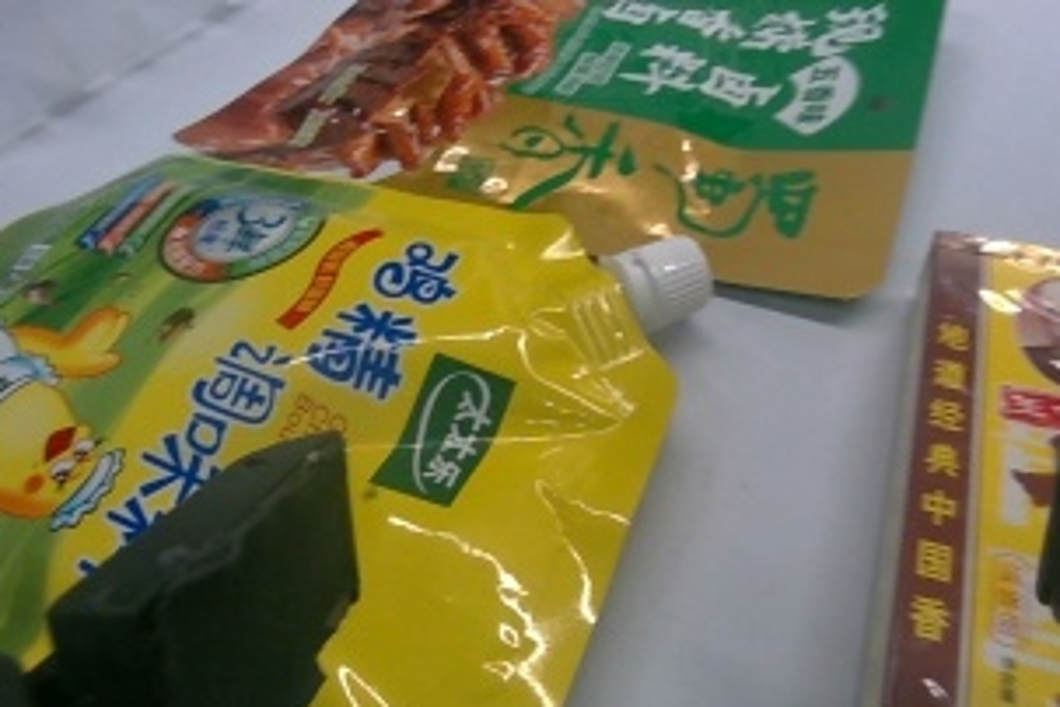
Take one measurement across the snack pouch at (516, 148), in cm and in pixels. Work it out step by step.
True size ~ 22.6 cm
Edges: (197, 148), (911, 148)
Apparent size = 911 - 197 = 714 px
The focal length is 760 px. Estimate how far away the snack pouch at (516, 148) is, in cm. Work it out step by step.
Distance from the camera = focal length * true size / apparent size = 760 * 22.6 / 714 = 24.1 cm
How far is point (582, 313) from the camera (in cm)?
17.4
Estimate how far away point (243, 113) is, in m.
0.261
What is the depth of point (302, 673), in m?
0.078
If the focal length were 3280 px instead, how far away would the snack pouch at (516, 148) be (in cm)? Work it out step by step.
Distance from the camera = focal length * true size / apparent size = 3280 * 22.6 / 714 = 103.8 cm
